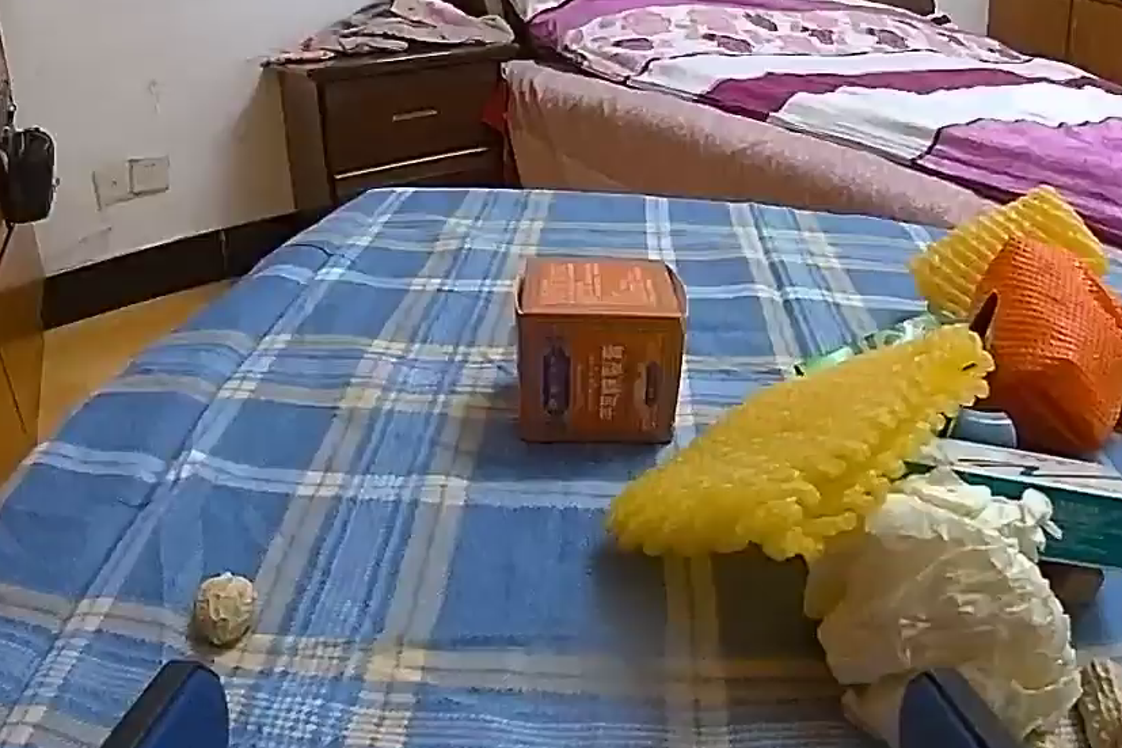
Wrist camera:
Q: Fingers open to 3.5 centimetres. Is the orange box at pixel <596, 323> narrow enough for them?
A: no
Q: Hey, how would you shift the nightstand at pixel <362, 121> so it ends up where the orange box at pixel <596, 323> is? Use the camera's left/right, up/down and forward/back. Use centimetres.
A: right by 42.1 centimetres; down by 59.8 centimetres; back by 132.5 centimetres
